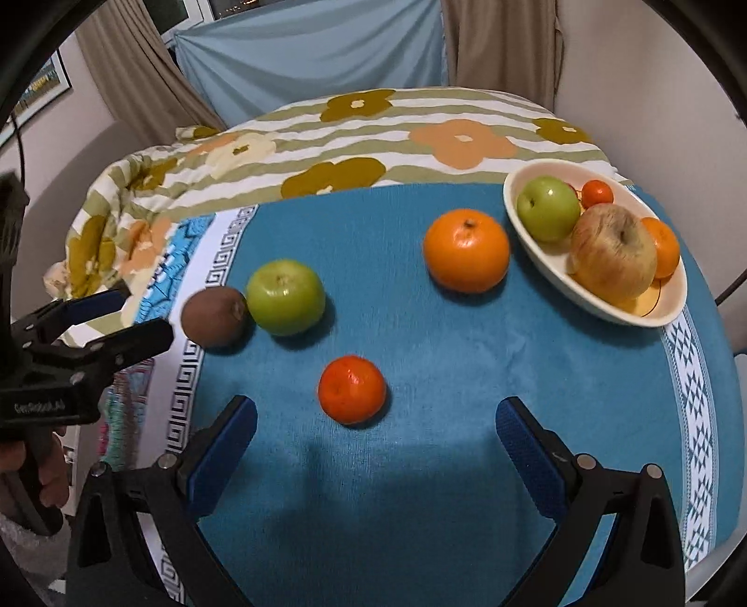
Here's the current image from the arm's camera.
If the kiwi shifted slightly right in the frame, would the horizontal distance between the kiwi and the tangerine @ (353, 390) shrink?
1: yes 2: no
1: yes
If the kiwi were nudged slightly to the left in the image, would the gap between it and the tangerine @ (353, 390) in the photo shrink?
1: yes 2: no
2: no
